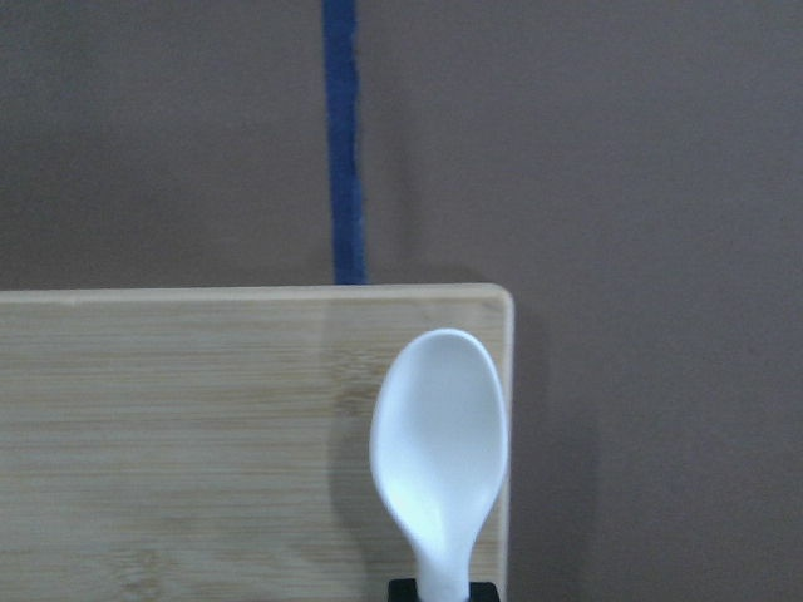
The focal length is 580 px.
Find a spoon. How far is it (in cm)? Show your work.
Location: (439, 429)
Endpoints: (370, 465), (506, 465)
Size in the image = 506 − 370 = 136 px
Physical size ≈ 3.4 cm
Depth = focal length × physical size / size in the image = 580 × 3.4 / 136 = 14.5 cm
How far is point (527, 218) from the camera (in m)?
0.17
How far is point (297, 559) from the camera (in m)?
0.17
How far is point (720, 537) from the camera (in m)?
0.18
